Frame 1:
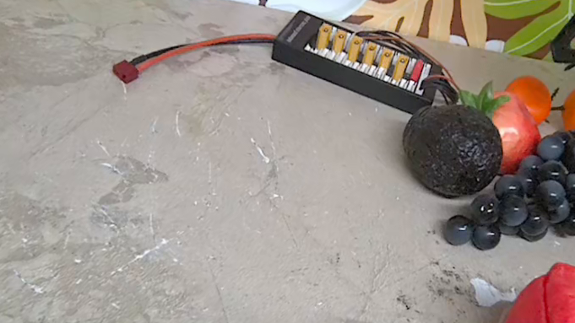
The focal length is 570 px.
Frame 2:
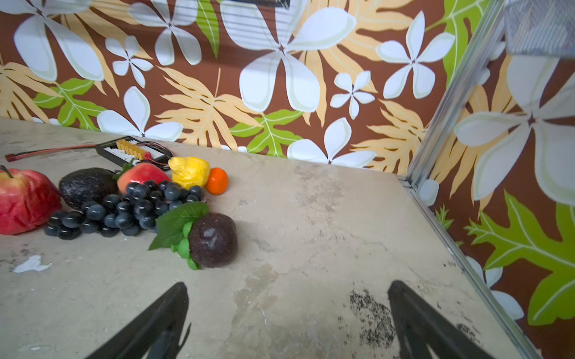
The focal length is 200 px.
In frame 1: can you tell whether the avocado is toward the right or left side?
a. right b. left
a

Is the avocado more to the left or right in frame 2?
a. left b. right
a

